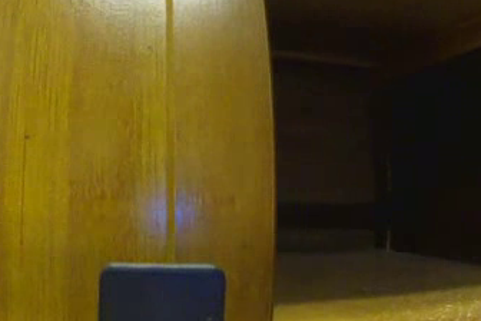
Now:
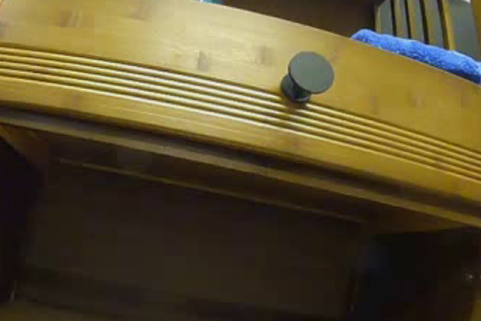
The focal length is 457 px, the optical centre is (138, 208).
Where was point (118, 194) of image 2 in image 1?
hidden
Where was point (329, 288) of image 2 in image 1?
[355, 164]
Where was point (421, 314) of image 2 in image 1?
out of view
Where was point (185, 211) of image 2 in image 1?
hidden
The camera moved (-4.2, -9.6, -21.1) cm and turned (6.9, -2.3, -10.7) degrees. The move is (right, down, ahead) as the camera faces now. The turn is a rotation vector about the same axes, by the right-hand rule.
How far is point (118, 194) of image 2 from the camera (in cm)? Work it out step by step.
Same point in image 1: hidden, so can't triangulate
Depth ~ 66.4 cm
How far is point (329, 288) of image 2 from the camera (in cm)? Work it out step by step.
Same point in image 1: (355, 164)
Lens distortion: too large to triangulate
Depth ~ 67.0 cm
